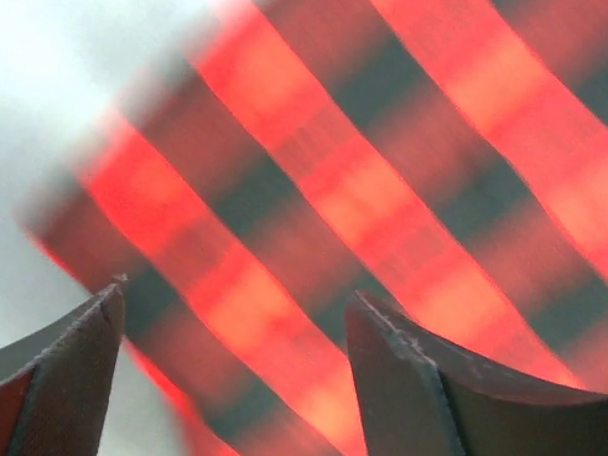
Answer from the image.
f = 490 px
The cloth @ x=409, y=127 is positioned to the gripper's right.
In the gripper's forward direction, the gap from the tips to the cloth @ x=409, y=127 measures 0.106 m.
